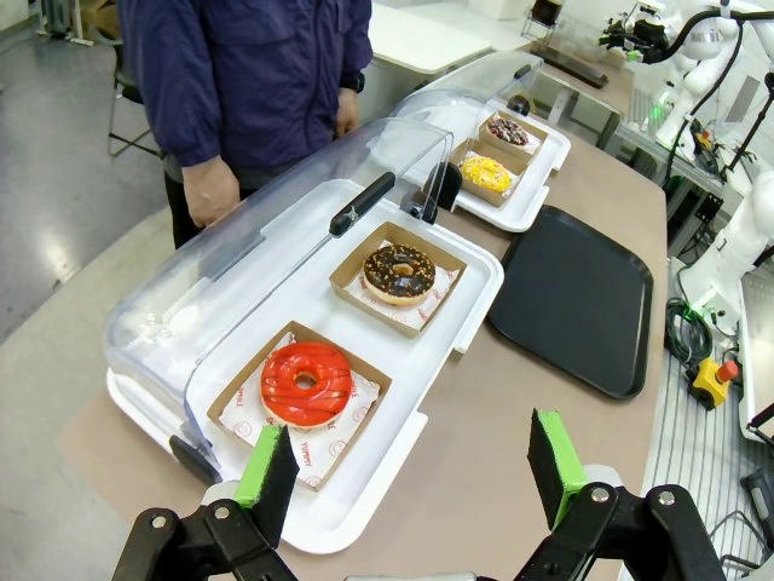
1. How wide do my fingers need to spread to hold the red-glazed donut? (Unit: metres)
about 0.091 metres
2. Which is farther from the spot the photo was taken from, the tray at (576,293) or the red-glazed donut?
the tray
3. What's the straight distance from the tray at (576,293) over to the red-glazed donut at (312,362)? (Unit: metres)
about 0.432 metres
